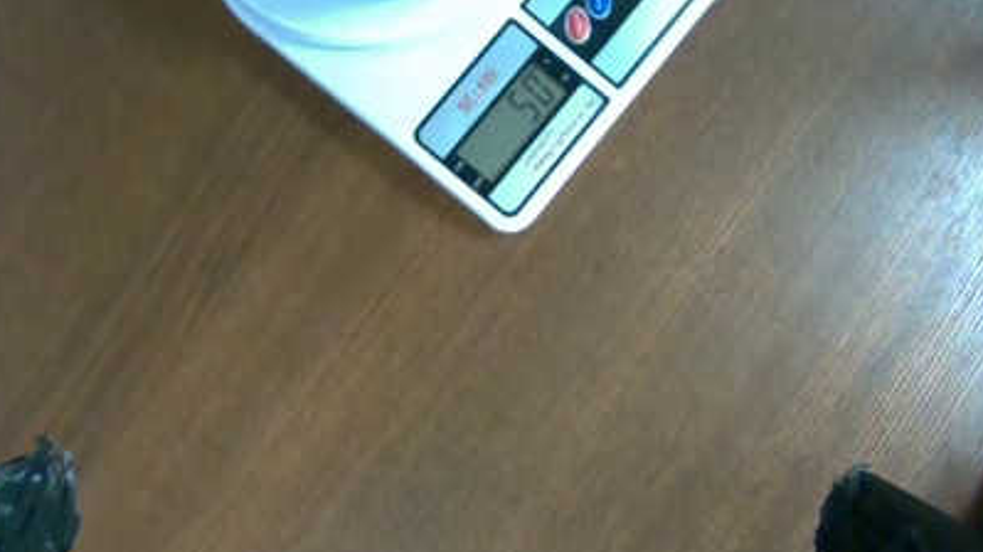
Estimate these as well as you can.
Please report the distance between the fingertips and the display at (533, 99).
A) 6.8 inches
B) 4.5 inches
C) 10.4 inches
C
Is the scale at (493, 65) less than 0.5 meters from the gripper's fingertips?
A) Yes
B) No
A
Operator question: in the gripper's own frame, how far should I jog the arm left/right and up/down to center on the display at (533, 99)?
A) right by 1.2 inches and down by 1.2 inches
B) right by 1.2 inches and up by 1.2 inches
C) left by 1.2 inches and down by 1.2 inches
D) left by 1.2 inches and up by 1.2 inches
A
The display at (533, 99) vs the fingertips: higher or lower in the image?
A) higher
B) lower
A
